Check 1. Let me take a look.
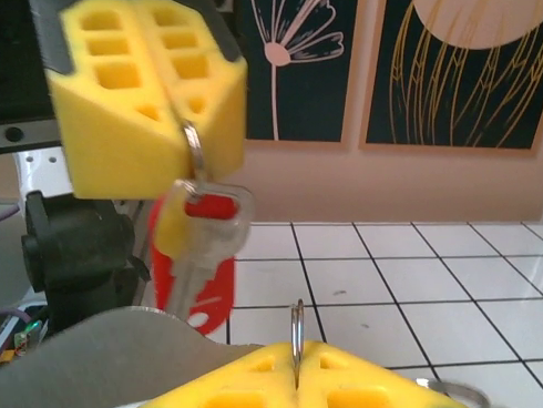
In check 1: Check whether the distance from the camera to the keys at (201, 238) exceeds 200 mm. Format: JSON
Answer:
{"estimate": false}
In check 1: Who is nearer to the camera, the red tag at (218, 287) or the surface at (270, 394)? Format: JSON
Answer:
{"estimate": "surface at (270, 394)"}
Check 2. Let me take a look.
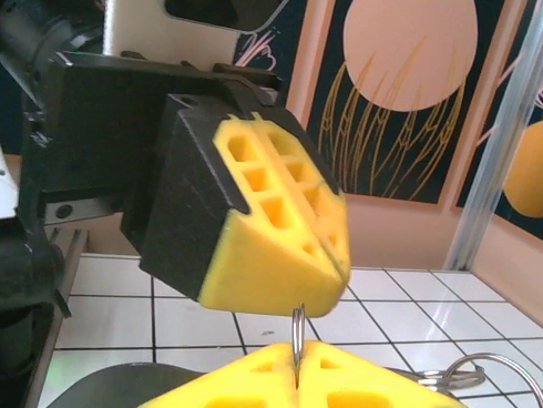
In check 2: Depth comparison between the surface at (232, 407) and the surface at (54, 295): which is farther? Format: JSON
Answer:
{"estimate": "surface at (54, 295)"}
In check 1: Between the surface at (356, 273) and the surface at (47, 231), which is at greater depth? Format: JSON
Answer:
{"estimate": "surface at (356, 273)"}
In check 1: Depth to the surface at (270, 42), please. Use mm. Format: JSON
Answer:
{"estimate_mm": 648}
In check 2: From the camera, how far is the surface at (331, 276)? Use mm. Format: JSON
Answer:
{"estimate_mm": 121}
